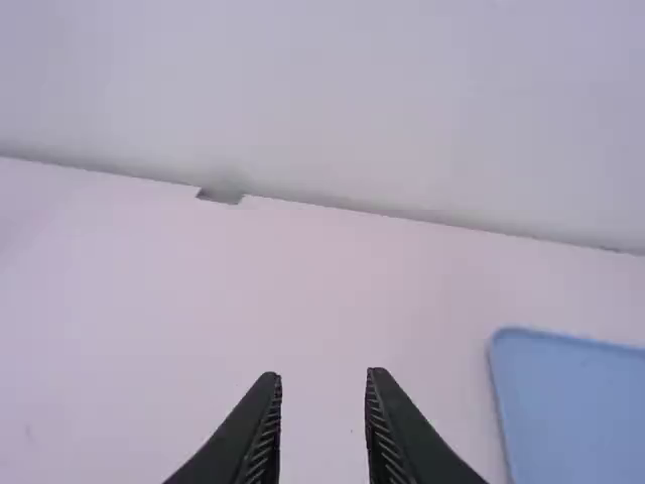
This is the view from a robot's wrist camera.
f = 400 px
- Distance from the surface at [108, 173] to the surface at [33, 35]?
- The 3D distance between the surface at [33, 35] and the surface at [108, 173] comes to 7.8 inches.
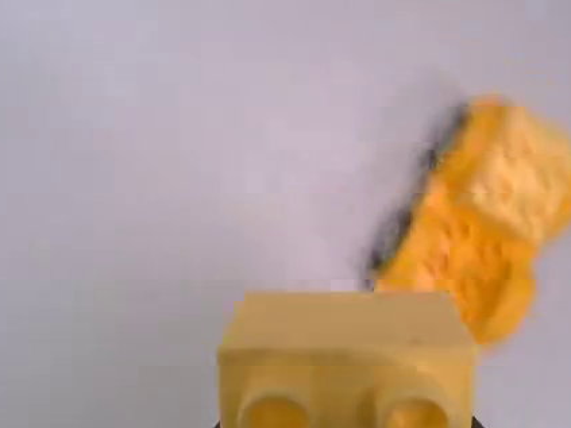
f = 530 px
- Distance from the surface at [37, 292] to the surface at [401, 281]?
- The 3D distance between the surface at [401, 281] and the surface at [37, 292] comes to 5.5 inches.
